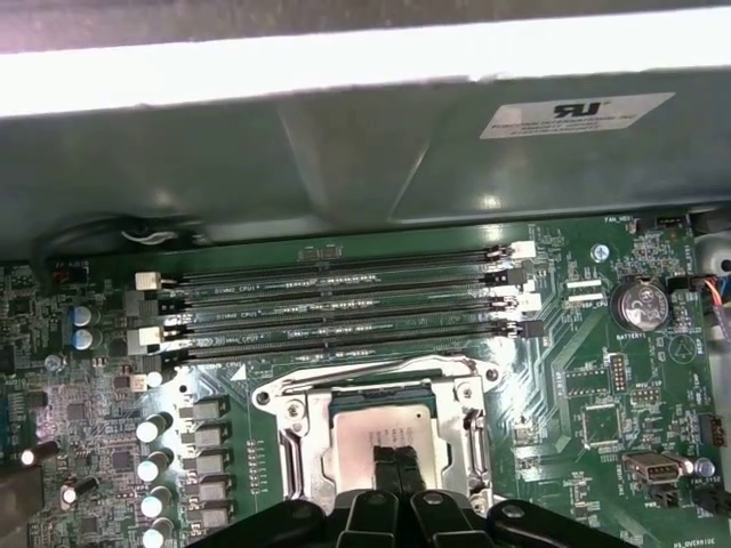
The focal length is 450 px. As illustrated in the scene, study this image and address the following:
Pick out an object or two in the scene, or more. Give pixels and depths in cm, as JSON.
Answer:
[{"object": "green circuit board", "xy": [571, 378], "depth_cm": 18.9}, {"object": "cpu cover", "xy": [474, 438], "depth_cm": 18.0}]

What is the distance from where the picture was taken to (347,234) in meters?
0.190

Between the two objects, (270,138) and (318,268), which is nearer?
(270,138)

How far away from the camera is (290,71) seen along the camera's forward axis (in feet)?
0.129

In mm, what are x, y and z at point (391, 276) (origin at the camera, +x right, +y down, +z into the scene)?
(10, -1, 186)

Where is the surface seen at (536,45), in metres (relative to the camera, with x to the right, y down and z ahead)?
(0.015, -0.021, 0.040)

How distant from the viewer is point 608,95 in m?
0.074

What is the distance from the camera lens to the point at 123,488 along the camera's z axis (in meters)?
0.179

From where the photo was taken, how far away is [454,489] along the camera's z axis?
0.177m

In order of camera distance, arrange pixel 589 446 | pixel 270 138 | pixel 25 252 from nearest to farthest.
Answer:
1. pixel 270 138
2. pixel 25 252
3. pixel 589 446

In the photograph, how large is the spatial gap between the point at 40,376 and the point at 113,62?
0.187 metres

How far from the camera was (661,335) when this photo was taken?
7.57 inches

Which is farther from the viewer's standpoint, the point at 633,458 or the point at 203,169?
the point at 633,458

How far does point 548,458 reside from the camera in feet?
0.613

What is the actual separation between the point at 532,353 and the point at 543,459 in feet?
0.145

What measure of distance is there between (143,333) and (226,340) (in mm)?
32

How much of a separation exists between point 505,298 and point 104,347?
0.163 meters

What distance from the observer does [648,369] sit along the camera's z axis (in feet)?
0.626
